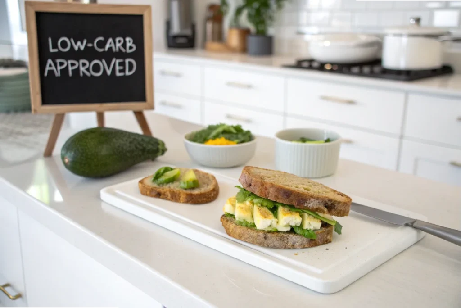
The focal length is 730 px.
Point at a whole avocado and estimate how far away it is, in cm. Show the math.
Position in the image: (108, 151)
Endpoints: (61, 156), (164, 146)
Apparent size = sqrt((164 - 61)^2 + (156 - 146)^2) = 103 px
Physical size: about 15.4 cm
Distance from the camera = focal length * physical size / apparent size = 730 * 15.4 / 103 = 109.1 cm
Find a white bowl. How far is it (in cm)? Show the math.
Position in the image: (221, 153)
Endpoints: (187, 152), (254, 154)
Apparent size = sqrt((254 - 187)^2 + (154 - 152)^2) = 67 px
Physical size: about 10.3 cm
Distance from the camera = focal length * physical size / apparent size = 730 * 10.3 / 67 = 112.2 cm
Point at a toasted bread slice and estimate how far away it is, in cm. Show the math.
Position in the image: (276, 236)
Endpoints: (224, 228), (330, 242)
Apparent size = sqrt((330 - 224)^2 + (242 - 228)^2) = 107 px
Physical size: about 12.7 cm
Distance from the camera = focal length * physical size / apparent size = 730 * 12.7 / 107 = 86.6 cm
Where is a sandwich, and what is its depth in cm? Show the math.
Position in the image: (283, 210)
Endpoints: (224, 206), (348, 214)
Apparent size = sqrt((348 - 224)^2 + (214 - 206)^2) = 124 px
Physical size: about 14.9 cm
Distance from the camera = focal length * physical size / apparent size = 730 * 14.9 / 124 = 87.7 cm
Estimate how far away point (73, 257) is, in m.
0.985
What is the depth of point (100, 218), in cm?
96.7
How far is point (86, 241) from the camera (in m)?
0.930
